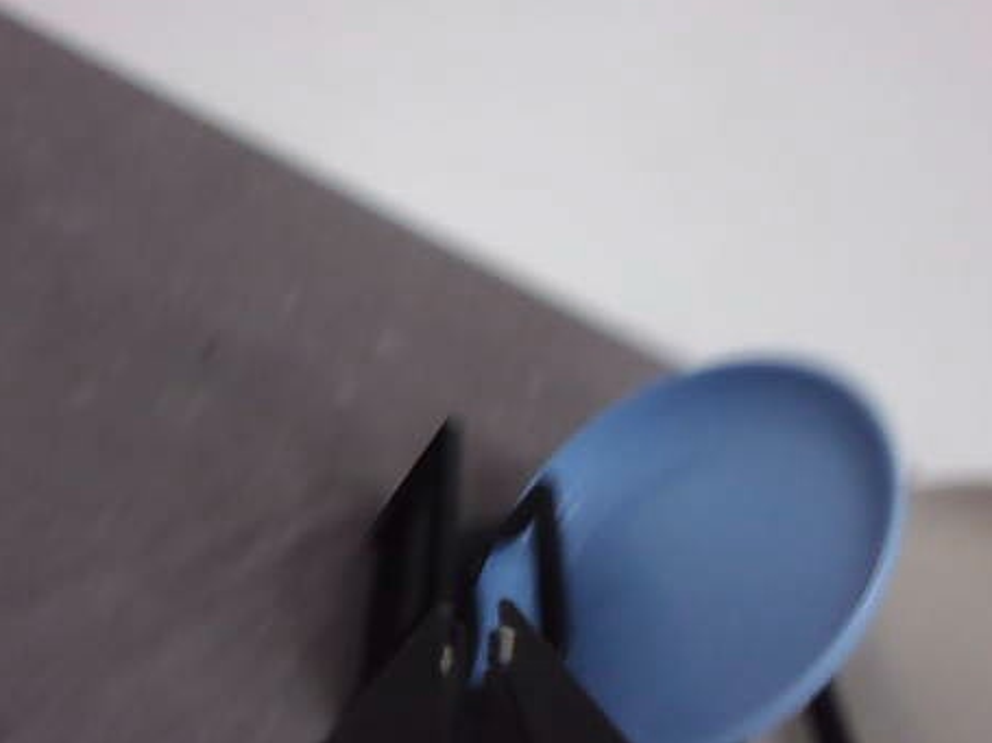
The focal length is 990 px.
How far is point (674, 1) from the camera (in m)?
0.680
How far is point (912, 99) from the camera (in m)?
0.704
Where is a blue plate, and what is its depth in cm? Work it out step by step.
Position in the image: (731, 502)
Edges: (569, 646), (889, 439)
Size in pixels = √((889 − 569)² + (646 − 439)²) = 381 px
True size ≈ 15.2 cm
Distance = focal length × true size ÷ size in pixels = 990 × 15.2 ÷ 381 = 39.5 cm
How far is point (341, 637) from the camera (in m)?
0.463
